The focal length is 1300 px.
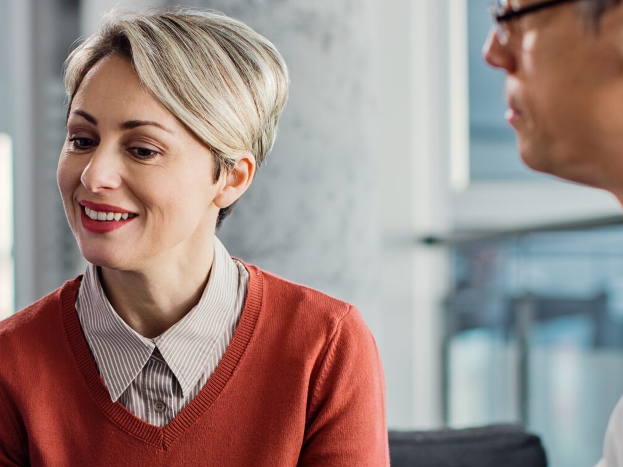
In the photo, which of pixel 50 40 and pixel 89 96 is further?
pixel 50 40

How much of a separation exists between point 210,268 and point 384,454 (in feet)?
1.10

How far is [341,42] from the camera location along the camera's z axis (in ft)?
8.08

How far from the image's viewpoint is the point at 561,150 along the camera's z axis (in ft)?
3.60

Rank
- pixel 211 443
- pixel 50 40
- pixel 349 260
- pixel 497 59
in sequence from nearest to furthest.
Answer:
pixel 497 59 → pixel 211 443 → pixel 349 260 → pixel 50 40

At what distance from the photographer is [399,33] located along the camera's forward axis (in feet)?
14.7

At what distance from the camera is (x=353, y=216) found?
8.15 feet

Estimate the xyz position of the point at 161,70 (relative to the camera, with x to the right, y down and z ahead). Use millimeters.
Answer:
(-188, -202, 1632)

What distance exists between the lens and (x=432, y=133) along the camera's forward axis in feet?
15.0

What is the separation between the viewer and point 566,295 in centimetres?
395

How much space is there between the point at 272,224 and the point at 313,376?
0.81 meters

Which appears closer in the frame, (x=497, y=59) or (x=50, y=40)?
(x=497, y=59)

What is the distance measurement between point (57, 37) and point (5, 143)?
0.75 meters

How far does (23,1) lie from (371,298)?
2.85 metres

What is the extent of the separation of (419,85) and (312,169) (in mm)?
2155

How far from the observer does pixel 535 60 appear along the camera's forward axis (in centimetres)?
109

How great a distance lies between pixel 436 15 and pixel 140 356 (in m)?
3.15

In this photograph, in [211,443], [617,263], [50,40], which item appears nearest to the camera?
[211,443]

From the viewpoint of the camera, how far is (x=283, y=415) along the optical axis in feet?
5.20

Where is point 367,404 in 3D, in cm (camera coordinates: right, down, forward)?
(7, 21, 163)

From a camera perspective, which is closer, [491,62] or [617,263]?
[491,62]

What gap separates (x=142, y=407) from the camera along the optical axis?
1.61m

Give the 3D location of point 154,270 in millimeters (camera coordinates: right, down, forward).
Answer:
(-202, 48, 1662)
